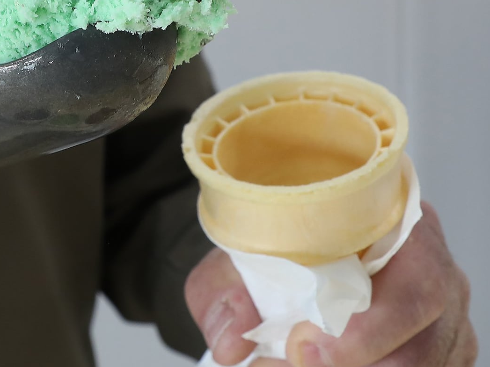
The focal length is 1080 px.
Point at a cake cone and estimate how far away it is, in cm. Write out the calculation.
Location: (299, 166)
Opposite edges: (192, 170), (400, 157)
Span in pixels = √((400 − 192)² + (170 − 157)²) = 208 px
Actual span ≈ 6.0 cm
Depth = focal length × actual span / span in pixels = 1080 × 6.0 / 208 = 31.2 cm
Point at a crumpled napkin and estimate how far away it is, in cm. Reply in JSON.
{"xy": [313, 288], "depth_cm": 30.1}
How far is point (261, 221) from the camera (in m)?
0.294
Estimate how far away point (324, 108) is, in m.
0.320
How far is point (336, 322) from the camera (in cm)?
30.2
